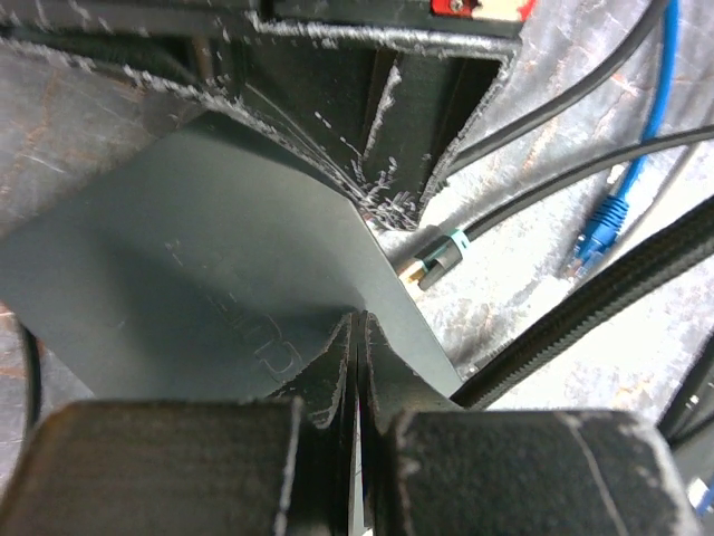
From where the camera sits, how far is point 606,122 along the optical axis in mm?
202

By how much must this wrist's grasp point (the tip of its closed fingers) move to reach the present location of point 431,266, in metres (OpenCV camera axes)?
(0.028, -0.020, 0.018)

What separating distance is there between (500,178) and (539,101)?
37mm

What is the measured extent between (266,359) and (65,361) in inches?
2.27

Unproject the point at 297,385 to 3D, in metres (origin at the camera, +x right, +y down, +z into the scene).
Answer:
(-0.013, 0.023, 0.087)

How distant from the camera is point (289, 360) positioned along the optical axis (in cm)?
14.7

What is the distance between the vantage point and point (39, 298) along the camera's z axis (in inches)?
4.75

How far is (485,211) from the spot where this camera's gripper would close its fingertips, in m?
0.081

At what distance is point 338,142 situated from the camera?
122mm

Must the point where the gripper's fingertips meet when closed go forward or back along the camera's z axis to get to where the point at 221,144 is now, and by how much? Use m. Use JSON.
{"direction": "back", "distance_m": 0.021}

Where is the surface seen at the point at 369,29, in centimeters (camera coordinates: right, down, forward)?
(0.1, -4.4, 8.0)

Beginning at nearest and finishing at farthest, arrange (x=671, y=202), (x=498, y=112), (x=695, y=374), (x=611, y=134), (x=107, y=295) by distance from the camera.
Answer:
(x=107, y=295), (x=498, y=112), (x=611, y=134), (x=671, y=202), (x=695, y=374)

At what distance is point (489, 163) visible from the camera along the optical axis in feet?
0.611

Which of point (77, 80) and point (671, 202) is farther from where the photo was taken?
point (671, 202)

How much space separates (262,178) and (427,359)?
8.8 centimetres

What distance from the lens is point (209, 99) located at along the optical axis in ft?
0.314

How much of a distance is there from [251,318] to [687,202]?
0.230 m

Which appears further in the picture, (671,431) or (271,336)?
(671,431)

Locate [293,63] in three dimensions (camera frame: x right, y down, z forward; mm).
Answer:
(-16, -48, 102)

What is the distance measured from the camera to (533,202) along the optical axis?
180 millimetres

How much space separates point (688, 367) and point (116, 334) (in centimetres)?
29.4

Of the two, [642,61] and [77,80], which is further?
[642,61]

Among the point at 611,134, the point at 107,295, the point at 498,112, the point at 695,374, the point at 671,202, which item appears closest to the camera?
the point at 107,295

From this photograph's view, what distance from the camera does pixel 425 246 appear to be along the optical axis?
7.24 inches

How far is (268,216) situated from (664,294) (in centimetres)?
21.9

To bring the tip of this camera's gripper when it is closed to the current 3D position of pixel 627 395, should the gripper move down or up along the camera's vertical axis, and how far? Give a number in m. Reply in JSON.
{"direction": "down", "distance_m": 0.052}

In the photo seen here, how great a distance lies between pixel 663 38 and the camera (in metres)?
0.200
